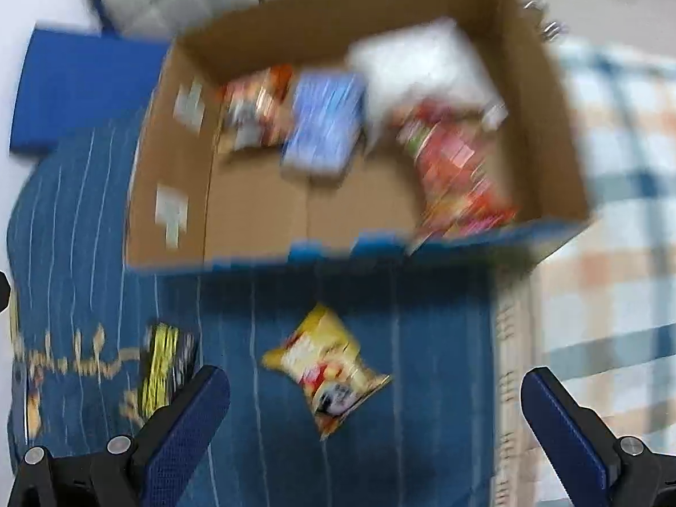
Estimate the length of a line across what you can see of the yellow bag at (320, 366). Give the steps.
Real span ~ 8.3 cm
Endpoints: (292, 333), (356, 408)
Apparent span = sqrt((356 - 292)**2 + (408 - 333)**2) = 99 px
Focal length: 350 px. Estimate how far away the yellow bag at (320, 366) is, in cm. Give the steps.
Distance = focal length * real span / apparent span = 350 * 8.3 / 99 = 29.3 cm
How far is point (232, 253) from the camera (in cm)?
32.4
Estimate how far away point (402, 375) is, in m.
0.282
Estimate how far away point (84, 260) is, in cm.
36.7
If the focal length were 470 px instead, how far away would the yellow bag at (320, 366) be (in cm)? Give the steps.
Distance = focal length * real span / apparent span = 470 * 8.3 / 99 = 39.4 cm
